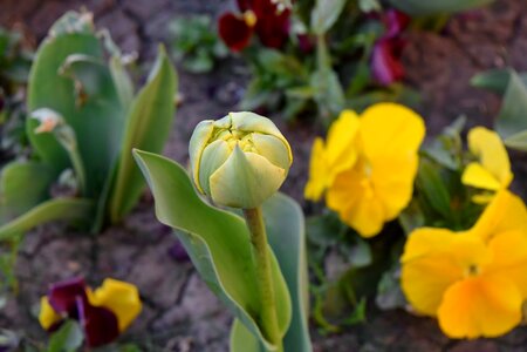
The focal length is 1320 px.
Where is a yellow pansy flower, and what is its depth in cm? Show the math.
Location: (378, 169)
Edge pixels: (355, 229), (403, 107)
Size in pixels = √((403 - 355)² + (229 - 107)²) = 131 px
True size ≈ 6.9 cm
Depth = focal length · true size / size in pixels = 1320 · 6.9 / 131 = 69.5 cm
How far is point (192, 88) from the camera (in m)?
0.856
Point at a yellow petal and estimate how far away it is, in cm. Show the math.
Location: (480, 308)
Edge pixels: (438, 317), (521, 298)
Size in pixels = √((521 - 438)² + (317 - 298)²) = 85 px
True size ≈ 4.3 cm
Depth = focal length · true size / size in pixels = 1320 · 4.3 / 85 = 66.8 cm
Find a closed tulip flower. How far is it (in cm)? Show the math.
Location: (239, 158)
Edge pixels: (190, 155), (291, 163)
Size in pixels = √((291 - 190)² + (163 - 155)²) = 101 px
True size ≈ 3.8 cm
Depth = focal length · true size / size in pixels = 1320 · 3.8 / 101 = 49.7 cm
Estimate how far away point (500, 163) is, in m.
0.670
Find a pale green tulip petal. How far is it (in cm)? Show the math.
Location: (245, 180)
Edge pixels: (211, 189), (285, 170)
Size in pixels = √((285 - 211)² + (189 - 170)²) = 76 px
True size ≈ 2.8 cm
Depth = focal length · true size / size in pixels = 1320 · 2.8 / 76 = 48.6 cm
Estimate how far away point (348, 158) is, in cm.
69.1
